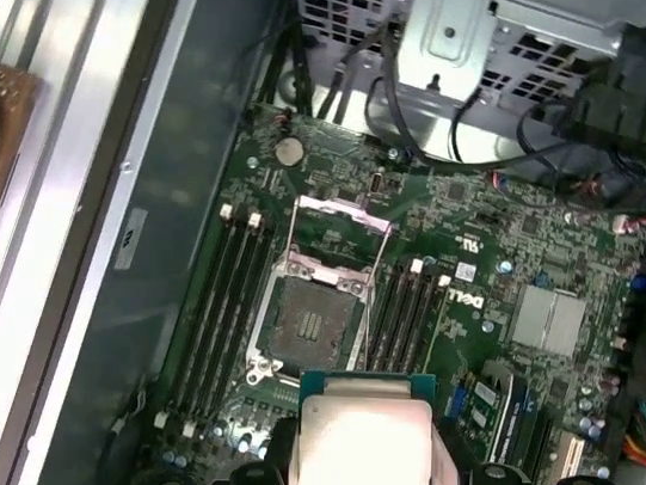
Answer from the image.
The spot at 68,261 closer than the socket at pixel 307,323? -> yes
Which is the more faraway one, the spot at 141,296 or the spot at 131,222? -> Farther: the spot at 141,296
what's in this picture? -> A green Dell motherboard in a metal case with its CPU socket open, and a processor chip held in front of the camera.
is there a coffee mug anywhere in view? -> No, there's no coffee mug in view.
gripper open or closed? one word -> Closed
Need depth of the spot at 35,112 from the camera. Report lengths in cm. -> 37.4 centimetres from the camera.
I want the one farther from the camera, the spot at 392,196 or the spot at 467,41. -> The spot at 392,196 is the farther one.
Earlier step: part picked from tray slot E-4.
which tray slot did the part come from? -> The part came from tray slot E-4.
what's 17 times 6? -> 17 times 6 is 102.
